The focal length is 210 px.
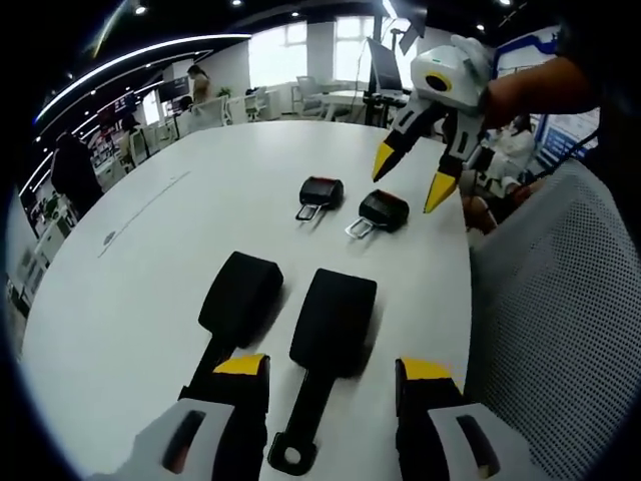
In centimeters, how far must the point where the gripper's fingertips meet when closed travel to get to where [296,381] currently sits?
6.0

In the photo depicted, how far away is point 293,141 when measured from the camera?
491mm

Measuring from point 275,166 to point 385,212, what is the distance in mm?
248

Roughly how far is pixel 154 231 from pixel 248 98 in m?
4.170

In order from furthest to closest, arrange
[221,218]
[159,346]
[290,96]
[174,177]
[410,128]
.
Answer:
[290,96] > [174,177] > [221,218] > [410,128] > [159,346]

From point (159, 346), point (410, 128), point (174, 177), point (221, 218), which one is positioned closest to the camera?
point (159, 346)

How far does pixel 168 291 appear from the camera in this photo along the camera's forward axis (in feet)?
0.639

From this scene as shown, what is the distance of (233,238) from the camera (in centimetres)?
24.7

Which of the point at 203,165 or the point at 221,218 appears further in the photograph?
the point at 203,165

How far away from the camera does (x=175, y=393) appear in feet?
0.406

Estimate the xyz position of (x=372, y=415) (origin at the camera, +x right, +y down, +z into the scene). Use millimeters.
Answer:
(34, 125, 127)

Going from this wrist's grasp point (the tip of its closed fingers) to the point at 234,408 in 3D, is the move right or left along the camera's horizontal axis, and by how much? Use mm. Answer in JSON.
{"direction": "left", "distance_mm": 38}

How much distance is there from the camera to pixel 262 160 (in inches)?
15.93

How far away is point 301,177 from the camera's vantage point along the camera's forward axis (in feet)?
1.133

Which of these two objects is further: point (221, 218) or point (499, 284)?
point (221, 218)

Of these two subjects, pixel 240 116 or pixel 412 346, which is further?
pixel 240 116

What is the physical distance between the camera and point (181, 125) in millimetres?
2008

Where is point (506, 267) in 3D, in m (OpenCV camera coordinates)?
(0.194, 0.014, 0.172)

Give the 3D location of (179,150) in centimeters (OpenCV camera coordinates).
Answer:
(-52.8, -36.6, 55.0)

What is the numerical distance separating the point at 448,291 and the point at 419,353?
0.259 feet

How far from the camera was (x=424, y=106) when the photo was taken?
0.185 meters

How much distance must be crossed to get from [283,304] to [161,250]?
210 mm

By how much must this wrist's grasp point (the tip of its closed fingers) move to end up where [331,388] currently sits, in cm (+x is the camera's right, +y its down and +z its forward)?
(-0.2, 4.7, 2.7)

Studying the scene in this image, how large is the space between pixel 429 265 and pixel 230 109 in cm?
364.2

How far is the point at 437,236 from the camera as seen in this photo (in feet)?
0.831

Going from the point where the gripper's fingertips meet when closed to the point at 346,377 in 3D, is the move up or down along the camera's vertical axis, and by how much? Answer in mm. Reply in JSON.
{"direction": "down", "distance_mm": 40}

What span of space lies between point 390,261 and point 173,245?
28.8 cm
